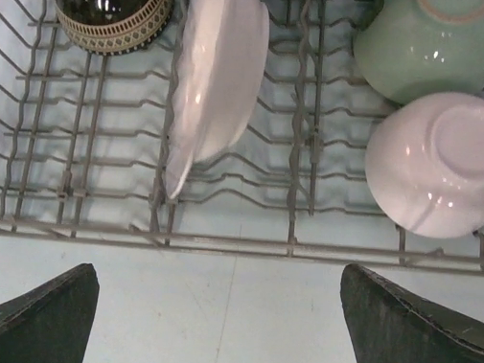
Approach-axis distance from fingertips to the dish rack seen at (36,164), please.
Answer:
20.2 cm
What lateral correction lines the TCP up with the dish rack?
Answer:
16.7 cm left
